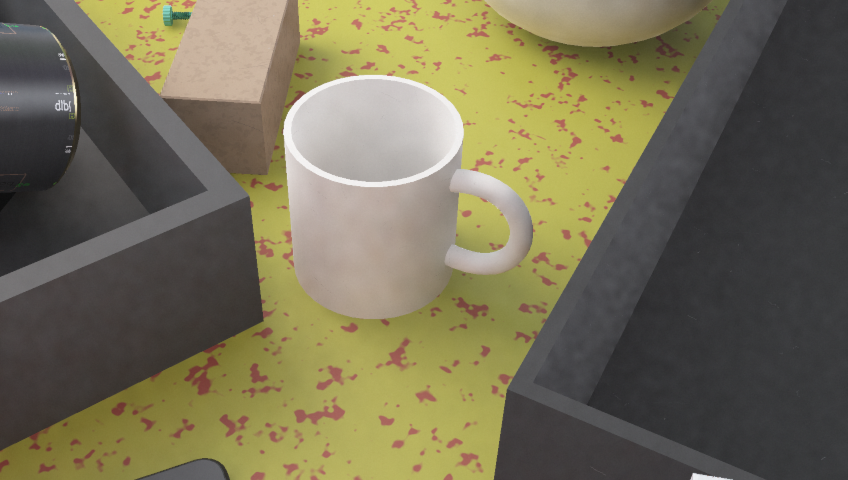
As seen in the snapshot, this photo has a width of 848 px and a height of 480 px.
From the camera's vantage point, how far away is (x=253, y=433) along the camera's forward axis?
1.368ft

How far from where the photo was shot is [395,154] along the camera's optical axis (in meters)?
0.488

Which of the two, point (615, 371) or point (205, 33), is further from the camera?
point (205, 33)

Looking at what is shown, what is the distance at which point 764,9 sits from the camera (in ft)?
1.768

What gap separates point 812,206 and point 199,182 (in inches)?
12.06

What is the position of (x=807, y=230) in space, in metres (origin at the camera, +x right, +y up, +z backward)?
(0.189, 0.005, -0.510)

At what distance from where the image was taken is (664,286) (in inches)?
18.86

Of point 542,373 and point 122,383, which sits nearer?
point 542,373

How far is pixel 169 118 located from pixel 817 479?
30.3cm

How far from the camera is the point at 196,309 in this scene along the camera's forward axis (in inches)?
16.85

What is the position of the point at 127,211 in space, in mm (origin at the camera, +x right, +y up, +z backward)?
(-144, 14, -503)

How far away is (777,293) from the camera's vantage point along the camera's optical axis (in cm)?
47.8

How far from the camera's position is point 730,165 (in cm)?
54.4

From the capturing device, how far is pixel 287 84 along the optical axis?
578mm

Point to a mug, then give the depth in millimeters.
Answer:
[387, 222], 422 millimeters

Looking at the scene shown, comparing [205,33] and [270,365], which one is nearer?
[270,365]

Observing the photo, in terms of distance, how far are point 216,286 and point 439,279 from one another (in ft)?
0.331

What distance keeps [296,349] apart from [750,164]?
10.31 inches
